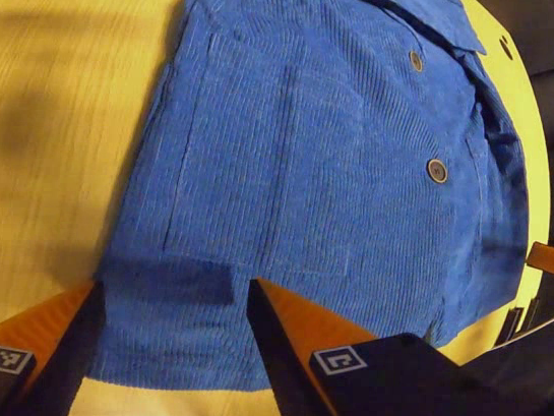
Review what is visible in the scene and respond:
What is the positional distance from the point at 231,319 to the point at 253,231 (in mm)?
53

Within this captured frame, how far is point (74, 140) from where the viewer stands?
0.131 metres

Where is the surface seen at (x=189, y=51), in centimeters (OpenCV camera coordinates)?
(-4.3, -9.7, 15.4)

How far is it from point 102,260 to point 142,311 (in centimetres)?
3.4

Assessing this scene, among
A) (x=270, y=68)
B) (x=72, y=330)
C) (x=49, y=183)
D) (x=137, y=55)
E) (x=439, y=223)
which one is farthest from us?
(x=439, y=223)

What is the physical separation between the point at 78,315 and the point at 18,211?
0.067 metres

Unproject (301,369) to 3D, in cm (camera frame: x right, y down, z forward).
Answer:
(1.1, 5.6, 8.9)

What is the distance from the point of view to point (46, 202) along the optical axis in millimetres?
123

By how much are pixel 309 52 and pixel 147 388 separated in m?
0.248

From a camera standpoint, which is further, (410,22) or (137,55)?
(410,22)

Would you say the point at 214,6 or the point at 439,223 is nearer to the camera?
the point at 214,6

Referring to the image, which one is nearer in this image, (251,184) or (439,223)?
(251,184)

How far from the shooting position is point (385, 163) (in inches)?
8.51

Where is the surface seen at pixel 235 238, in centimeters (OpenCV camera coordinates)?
(-2.0, 1.7, 16.1)

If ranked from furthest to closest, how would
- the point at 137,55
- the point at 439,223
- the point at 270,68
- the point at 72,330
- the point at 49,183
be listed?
the point at 439,223
the point at 270,68
the point at 137,55
the point at 49,183
the point at 72,330

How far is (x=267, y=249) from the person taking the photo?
16.9 centimetres

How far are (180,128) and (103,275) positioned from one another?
0.090 meters

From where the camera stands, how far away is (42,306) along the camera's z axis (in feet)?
0.315

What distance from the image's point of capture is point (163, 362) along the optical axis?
5.46 inches

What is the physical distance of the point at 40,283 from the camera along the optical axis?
4.67 inches

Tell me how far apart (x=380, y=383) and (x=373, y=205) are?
147 mm

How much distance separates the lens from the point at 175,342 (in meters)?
0.142

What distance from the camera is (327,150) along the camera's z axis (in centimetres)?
19.6
